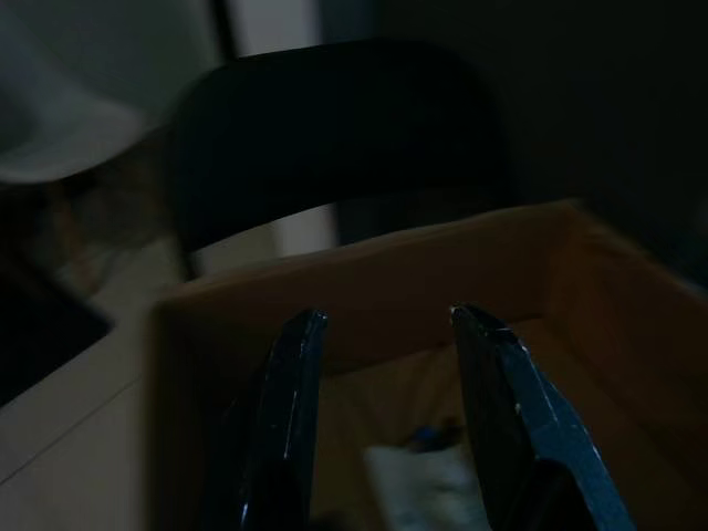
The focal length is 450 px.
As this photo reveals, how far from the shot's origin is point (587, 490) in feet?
0.20

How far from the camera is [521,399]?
7.2cm

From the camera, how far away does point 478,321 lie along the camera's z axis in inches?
3.71

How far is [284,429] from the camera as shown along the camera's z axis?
0.233 feet

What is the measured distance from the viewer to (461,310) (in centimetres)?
10.9

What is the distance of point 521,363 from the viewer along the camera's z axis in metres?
0.08

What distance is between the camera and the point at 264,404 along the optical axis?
0.07 metres

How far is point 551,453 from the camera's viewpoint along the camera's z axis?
2.56 inches
